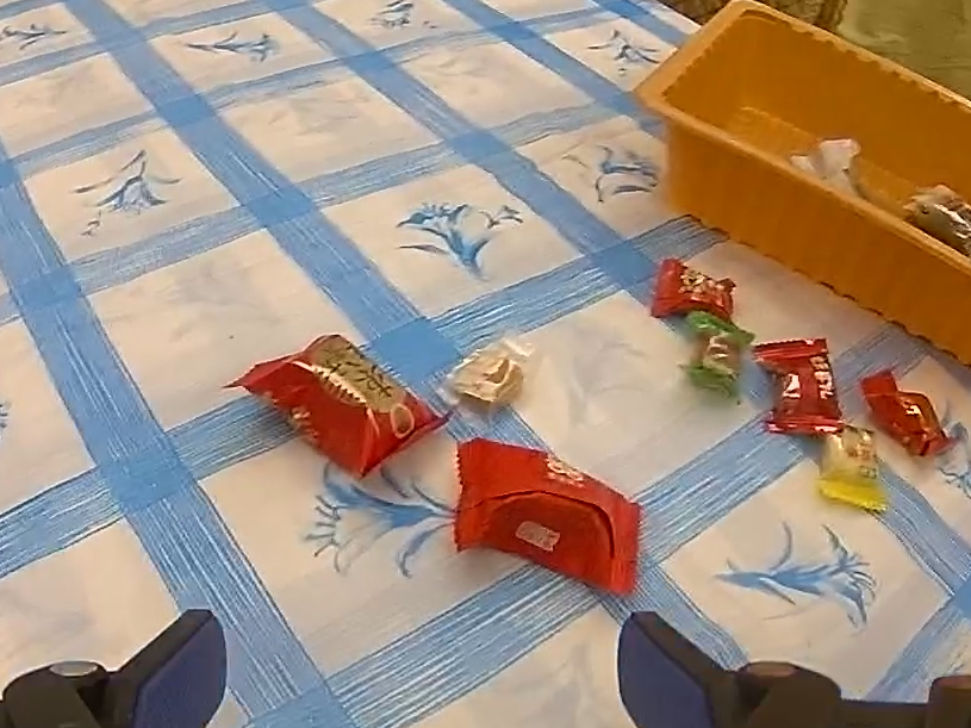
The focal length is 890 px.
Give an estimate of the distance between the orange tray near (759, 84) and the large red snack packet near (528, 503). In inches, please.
around 15.2 inches
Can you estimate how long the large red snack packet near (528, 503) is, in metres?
around 0.064 metres
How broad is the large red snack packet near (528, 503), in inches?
around 1.4 inches
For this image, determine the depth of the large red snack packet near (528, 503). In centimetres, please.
around 28.0 centimetres
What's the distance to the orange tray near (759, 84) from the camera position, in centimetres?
around 51.8 centimetres
